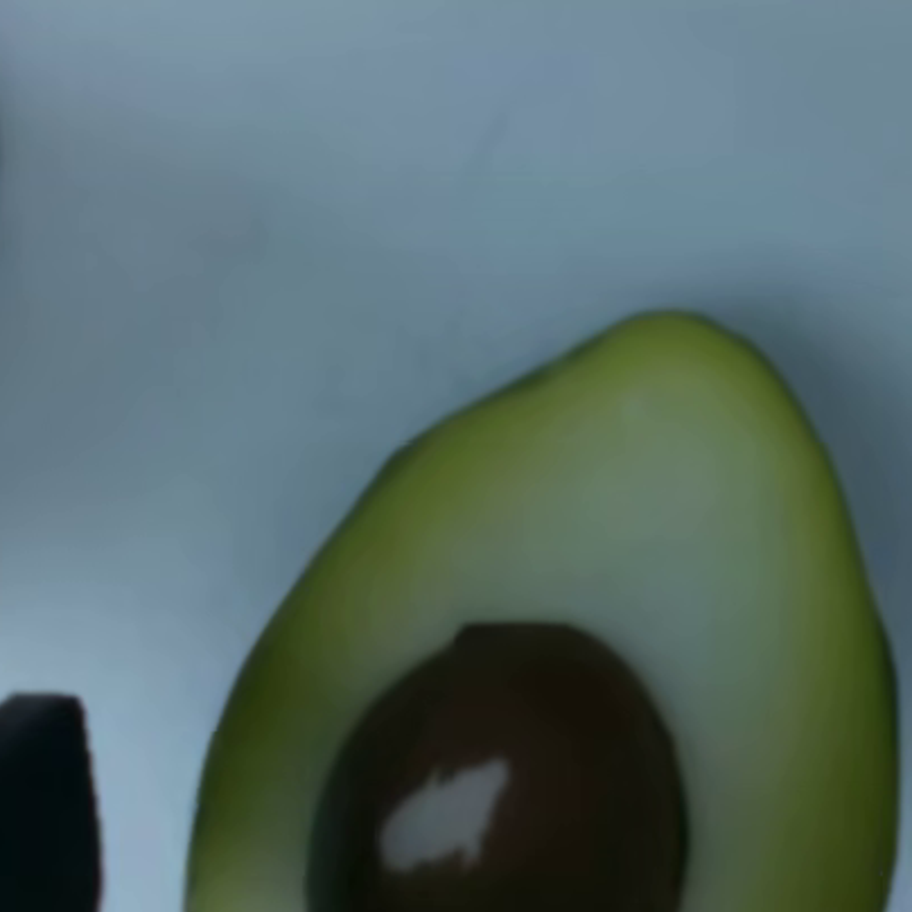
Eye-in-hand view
### hand lined up w/ the halved avocado to within 0.02 meters?
Yes.

